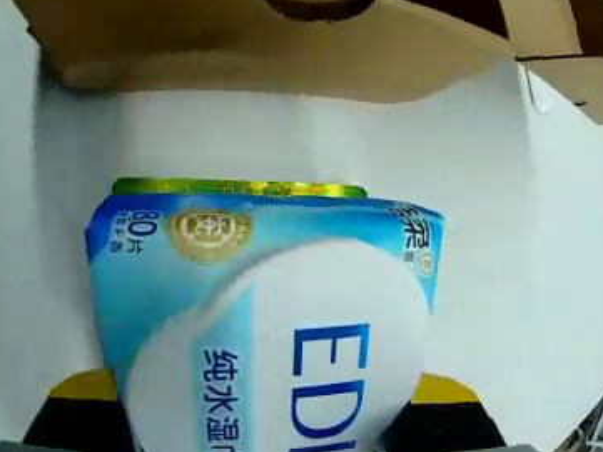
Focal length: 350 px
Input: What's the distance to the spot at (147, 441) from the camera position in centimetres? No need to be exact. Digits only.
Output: 6
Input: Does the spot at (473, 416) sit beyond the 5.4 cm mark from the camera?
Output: Yes
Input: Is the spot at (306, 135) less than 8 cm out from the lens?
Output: No
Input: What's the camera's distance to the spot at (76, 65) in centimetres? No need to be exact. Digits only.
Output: 10
